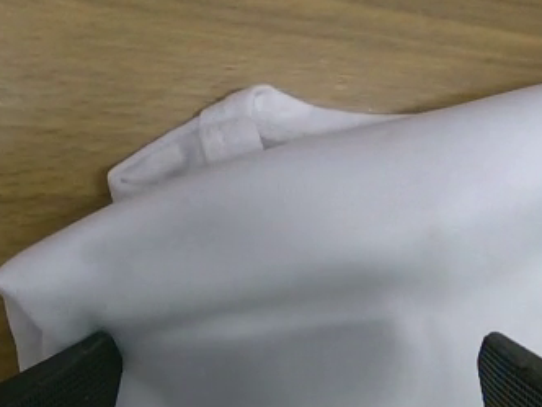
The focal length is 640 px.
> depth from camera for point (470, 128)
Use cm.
The camera is 16.1 cm from point (470, 128).
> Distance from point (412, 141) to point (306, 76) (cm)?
Looks like 3.4 cm.
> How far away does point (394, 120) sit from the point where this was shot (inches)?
Point (394, 120) sits about 6.5 in away.
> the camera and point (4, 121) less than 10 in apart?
Yes.
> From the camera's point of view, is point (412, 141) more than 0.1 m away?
Yes.
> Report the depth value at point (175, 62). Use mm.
159 mm or so.
